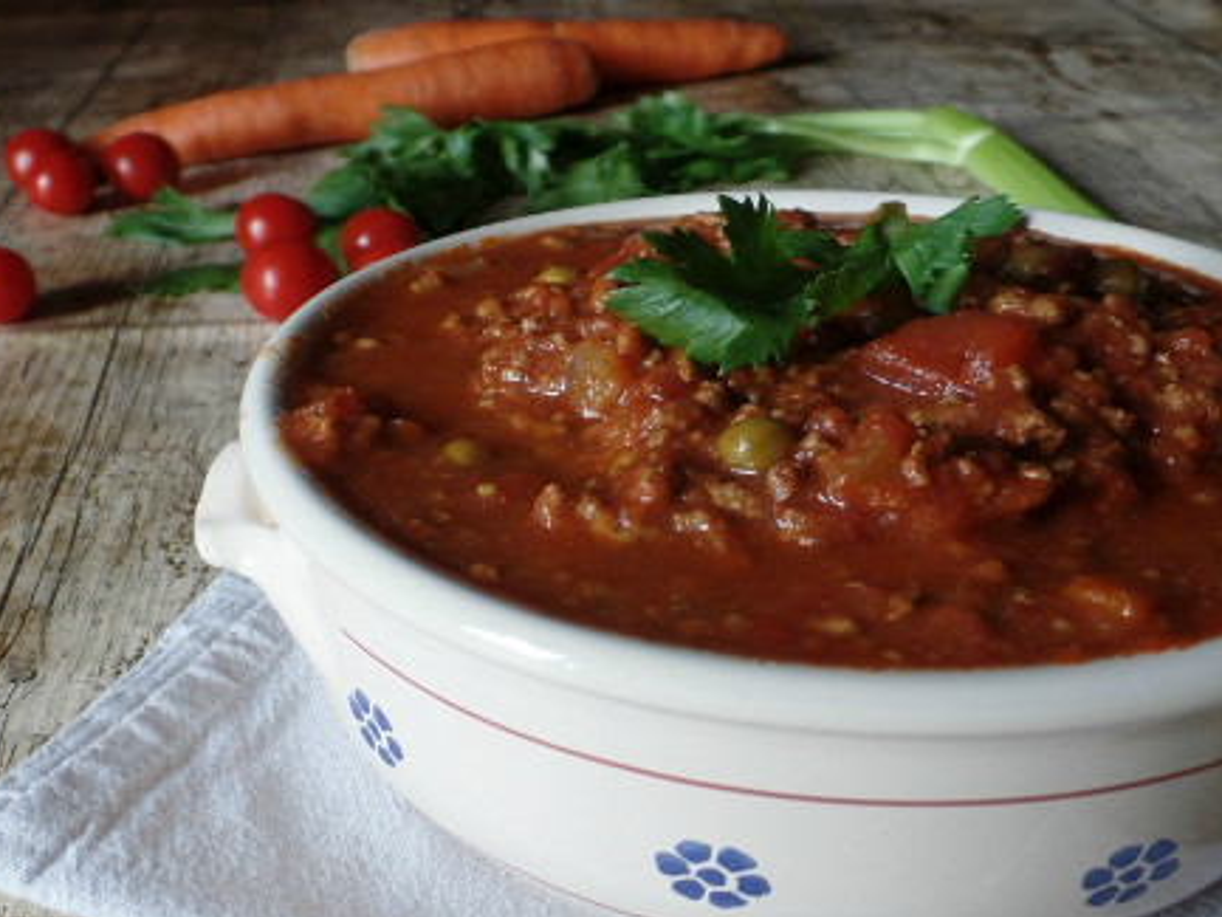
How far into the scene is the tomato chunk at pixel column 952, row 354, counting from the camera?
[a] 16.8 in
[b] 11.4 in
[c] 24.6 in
[a] 16.8 in
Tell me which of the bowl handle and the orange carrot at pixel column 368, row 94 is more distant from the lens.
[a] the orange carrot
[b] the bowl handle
[a] the orange carrot
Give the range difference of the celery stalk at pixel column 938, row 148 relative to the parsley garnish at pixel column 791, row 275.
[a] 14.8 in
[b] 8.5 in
[a] 14.8 in
